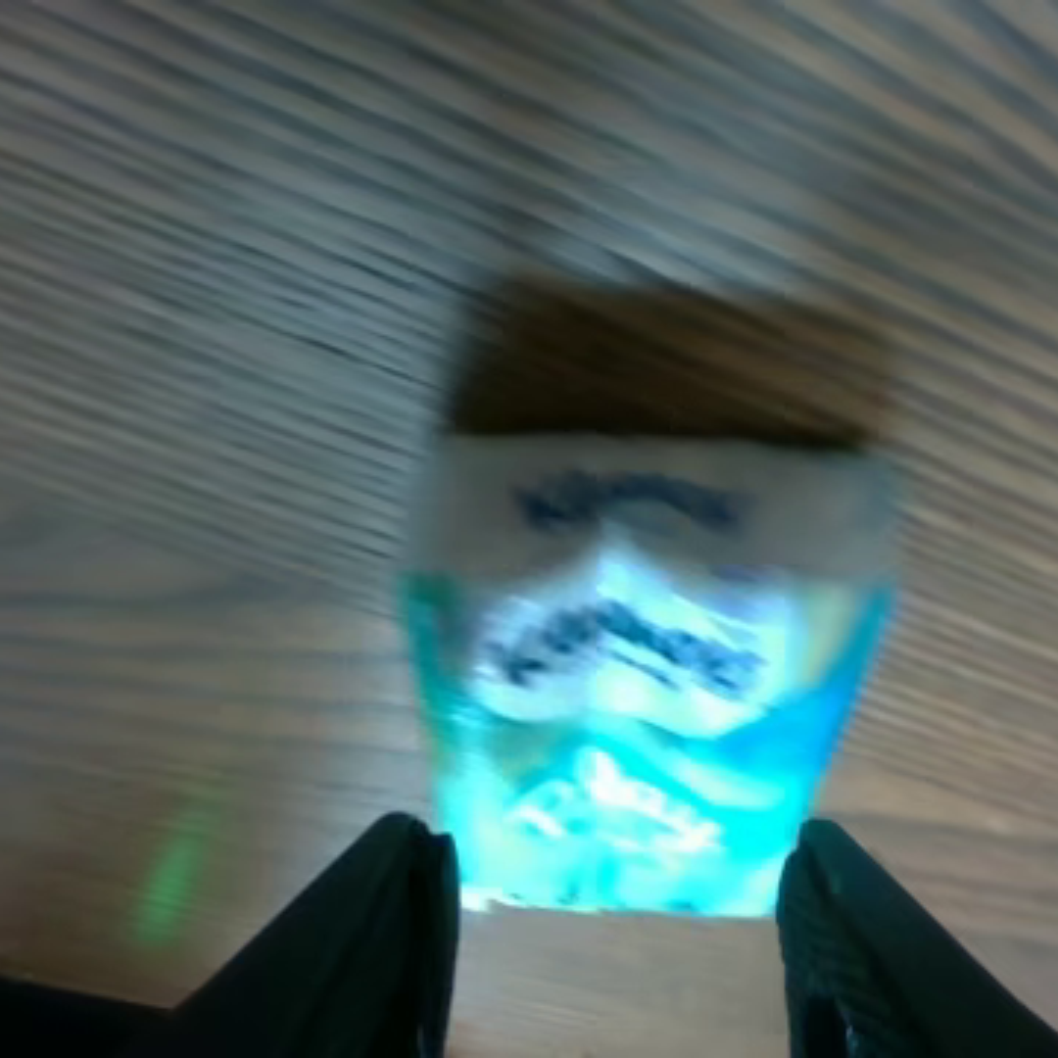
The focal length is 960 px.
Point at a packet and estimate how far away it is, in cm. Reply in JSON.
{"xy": [645, 589], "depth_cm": 9.2}
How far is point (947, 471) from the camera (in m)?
0.114
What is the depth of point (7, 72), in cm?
8.9
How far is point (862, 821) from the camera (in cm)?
17.2
